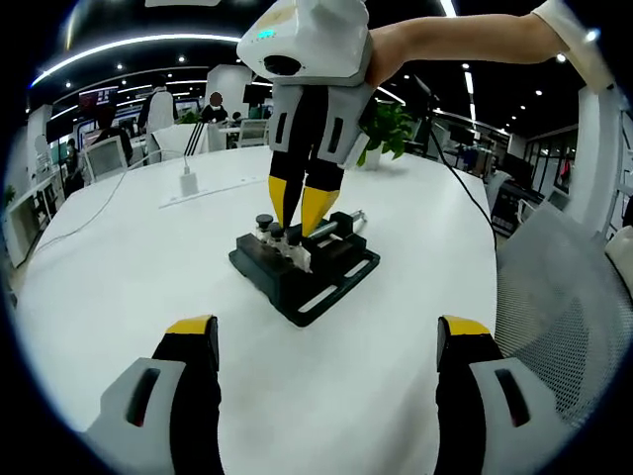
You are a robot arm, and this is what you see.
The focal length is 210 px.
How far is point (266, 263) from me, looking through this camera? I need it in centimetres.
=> Close to 18.4cm.
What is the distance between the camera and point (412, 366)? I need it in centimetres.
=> That's 14.2cm.
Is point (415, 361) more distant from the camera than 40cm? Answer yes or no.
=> No
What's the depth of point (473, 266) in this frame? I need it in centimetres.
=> Around 28.2cm.
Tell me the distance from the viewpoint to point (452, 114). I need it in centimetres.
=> The camera is 421.5cm from point (452, 114).
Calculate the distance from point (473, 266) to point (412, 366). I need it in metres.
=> About 0.230m apart.
